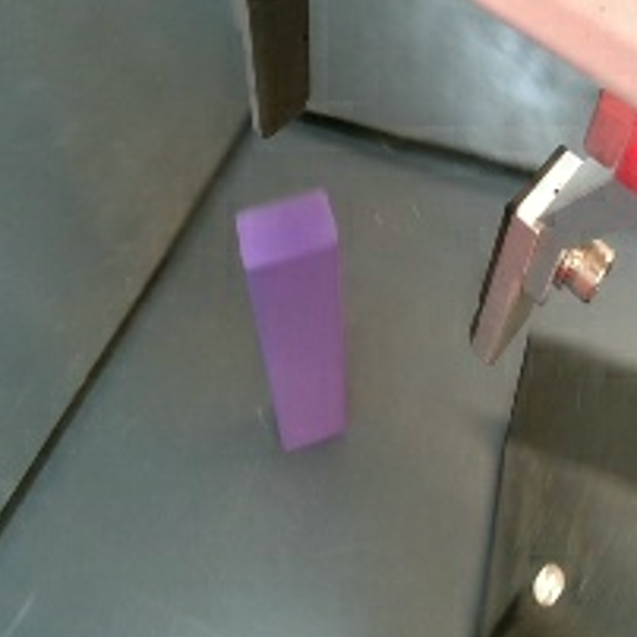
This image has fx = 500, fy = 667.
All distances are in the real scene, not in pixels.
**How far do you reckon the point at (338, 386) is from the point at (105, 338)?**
Roughly 13.4 cm.

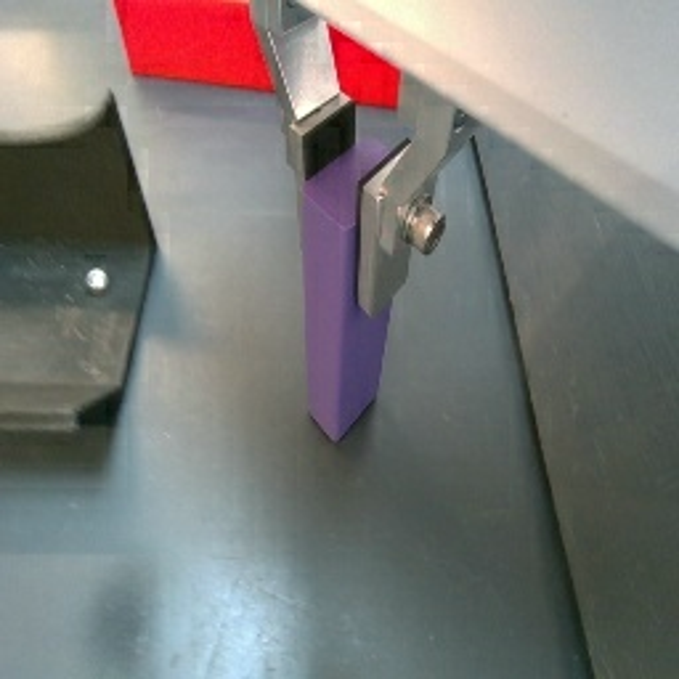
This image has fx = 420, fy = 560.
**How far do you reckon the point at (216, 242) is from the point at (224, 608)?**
Roughly 15.4 cm.

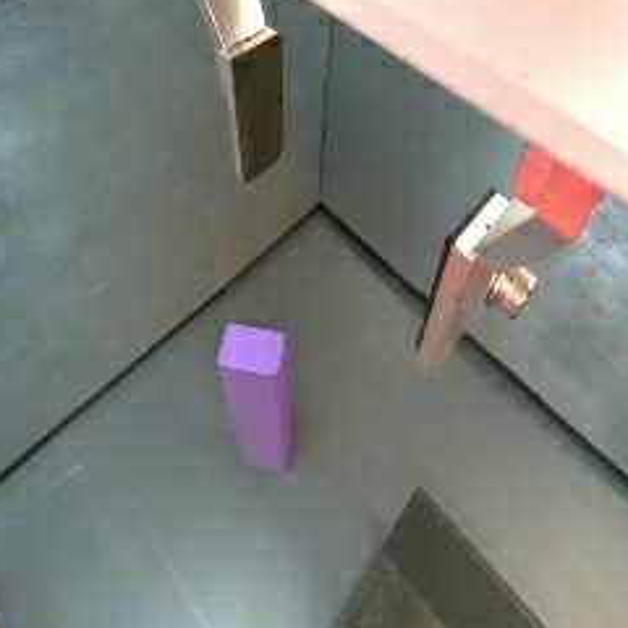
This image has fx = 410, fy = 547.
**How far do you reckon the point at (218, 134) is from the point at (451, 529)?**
Roughly 29.1 cm.

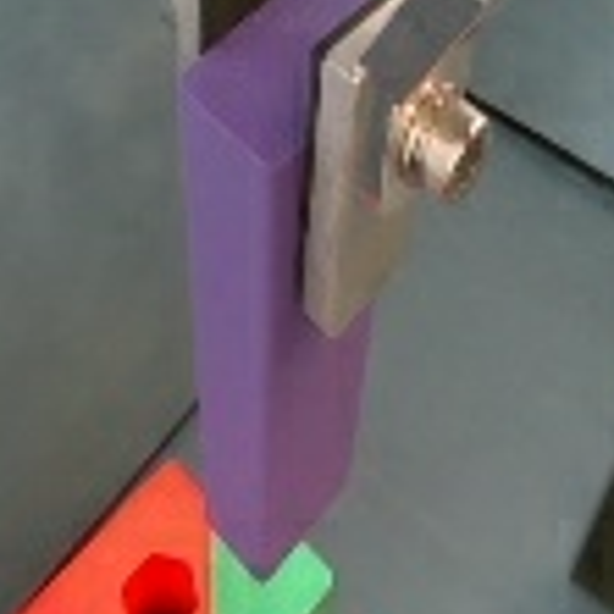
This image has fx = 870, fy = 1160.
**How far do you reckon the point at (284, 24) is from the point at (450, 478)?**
Roughly 37.7 cm.

